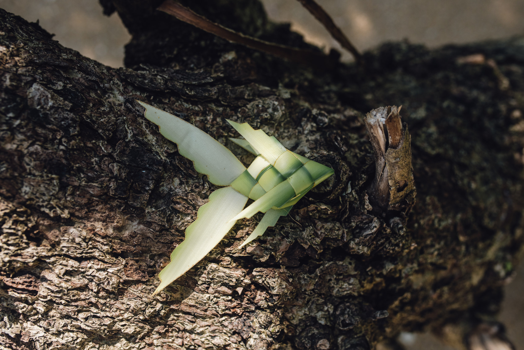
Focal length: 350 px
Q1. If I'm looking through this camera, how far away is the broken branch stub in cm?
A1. 24.0 centimetres

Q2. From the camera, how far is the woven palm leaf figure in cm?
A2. 24.0 centimetres

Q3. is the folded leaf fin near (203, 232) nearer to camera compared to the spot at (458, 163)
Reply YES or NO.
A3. YES

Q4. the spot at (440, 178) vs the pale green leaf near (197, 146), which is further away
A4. the spot at (440, 178)

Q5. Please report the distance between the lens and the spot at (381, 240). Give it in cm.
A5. 26.6 centimetres

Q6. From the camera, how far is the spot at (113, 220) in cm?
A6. 23.3 centimetres

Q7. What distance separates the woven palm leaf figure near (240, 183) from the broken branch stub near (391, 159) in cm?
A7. 10.4 centimetres

